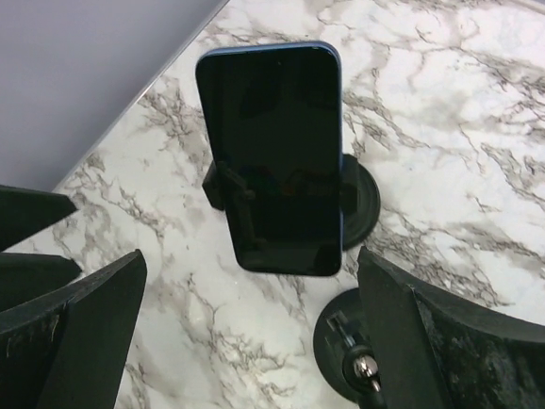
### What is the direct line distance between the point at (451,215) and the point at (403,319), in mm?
Approximately 321 mm.

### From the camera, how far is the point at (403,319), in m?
Roughly 0.097 m from the viewpoint.

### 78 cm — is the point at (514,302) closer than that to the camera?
Yep.

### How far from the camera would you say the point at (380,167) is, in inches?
It's roughly 16.3 in from the lens.

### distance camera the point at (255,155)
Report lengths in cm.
Around 20.1 cm.

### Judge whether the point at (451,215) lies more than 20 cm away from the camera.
Yep.

